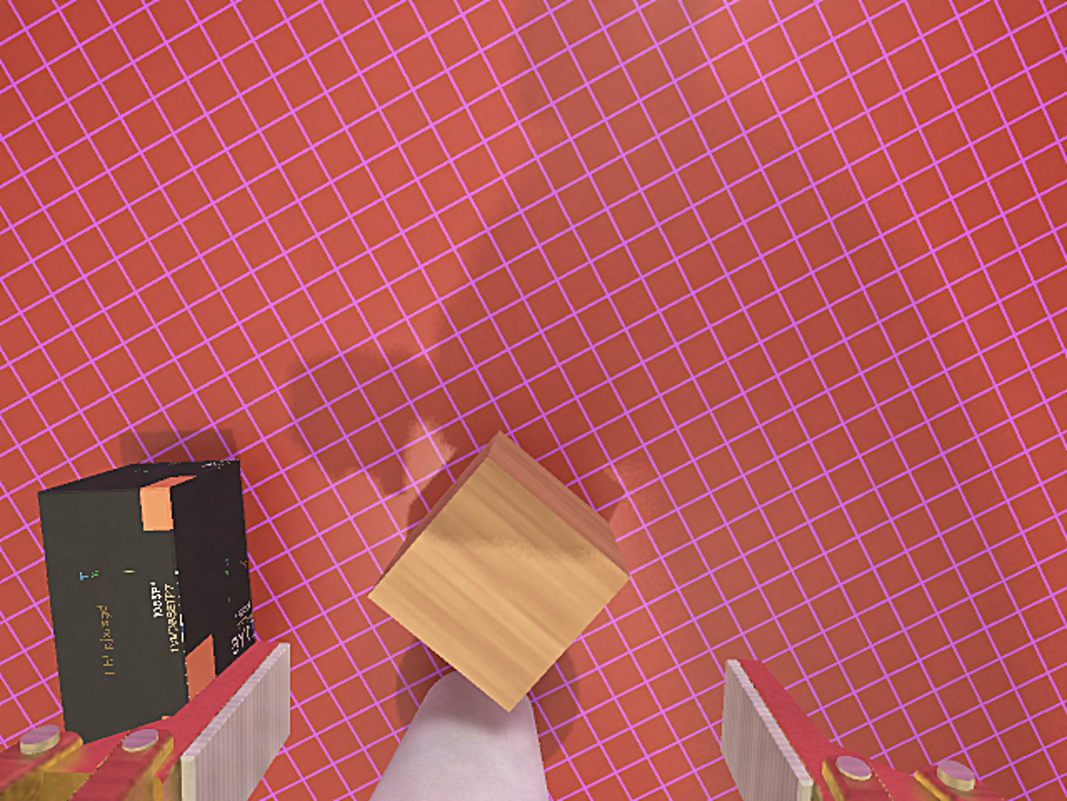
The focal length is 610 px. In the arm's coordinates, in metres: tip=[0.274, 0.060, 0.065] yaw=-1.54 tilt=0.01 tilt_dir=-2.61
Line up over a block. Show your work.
Block: at (502, 573)
Going straight down, the gripper lands at: (515, 594)
Gap right in the image ≈ -0.004 m
Gap up in the image ≈ 0.006 m
Image right, in the arm's axes = (cos(yaw), sin(yaw)) = (cos(-1.54), sin(-1.54)) = (0.031, -1.000)
Image up, in the arm's axes = (-sin(yaw), cos(yaw)) = (1.000, 0.031)
Move = gap right × image right + gap up × image up = -0.004 × (0.031, -1.000) + 0.006 × (1.000, 0.031) = (0.006, 0.004) m
New position = tip + move = (0.274, 0.060) + (0.006, 0.004) = (0.280, 0.064) m
Distance to move = √(0.006² + 0.004²) = 0.007 m
Lined up before the move (within 0.02 m)? 0.007 < 0.02, so yes
